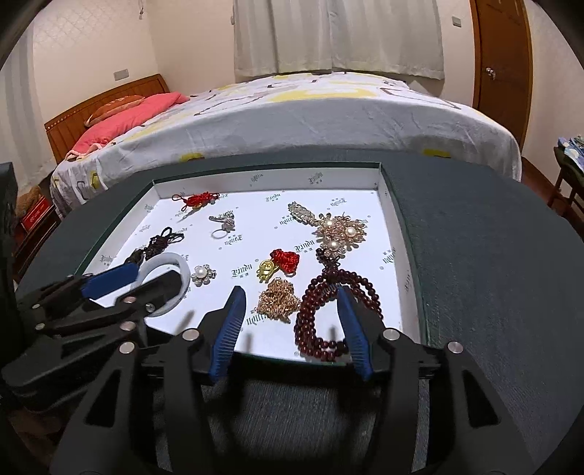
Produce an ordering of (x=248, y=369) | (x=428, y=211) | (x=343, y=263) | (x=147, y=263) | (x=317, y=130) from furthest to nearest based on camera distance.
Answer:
(x=317, y=130), (x=428, y=211), (x=147, y=263), (x=343, y=263), (x=248, y=369)

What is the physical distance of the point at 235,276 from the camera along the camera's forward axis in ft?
0.620

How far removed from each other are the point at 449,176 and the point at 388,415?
0.371 metres

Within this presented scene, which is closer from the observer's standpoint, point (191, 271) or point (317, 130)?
point (191, 271)

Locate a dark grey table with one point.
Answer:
(493, 274)

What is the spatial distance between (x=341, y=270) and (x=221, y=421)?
137 millimetres

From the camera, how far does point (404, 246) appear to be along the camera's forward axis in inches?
6.15

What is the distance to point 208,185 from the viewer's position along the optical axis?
0.291 meters

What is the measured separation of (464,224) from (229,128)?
1.618 feet

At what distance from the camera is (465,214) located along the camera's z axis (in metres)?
0.216

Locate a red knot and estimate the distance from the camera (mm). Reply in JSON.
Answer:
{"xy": [288, 262], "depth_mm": 184}

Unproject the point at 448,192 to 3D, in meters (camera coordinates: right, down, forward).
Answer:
(0.220, -0.062, 0.257)

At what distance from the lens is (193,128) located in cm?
48.8

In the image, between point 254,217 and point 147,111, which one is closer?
point 254,217

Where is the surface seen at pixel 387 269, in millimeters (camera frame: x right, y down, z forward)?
(79, 28, 172)

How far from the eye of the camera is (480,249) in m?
0.173

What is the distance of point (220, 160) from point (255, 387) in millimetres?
455

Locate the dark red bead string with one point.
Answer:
[321, 311]

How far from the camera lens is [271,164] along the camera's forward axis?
262mm

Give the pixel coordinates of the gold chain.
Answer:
(279, 300)

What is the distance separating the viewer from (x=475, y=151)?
1.162 feet
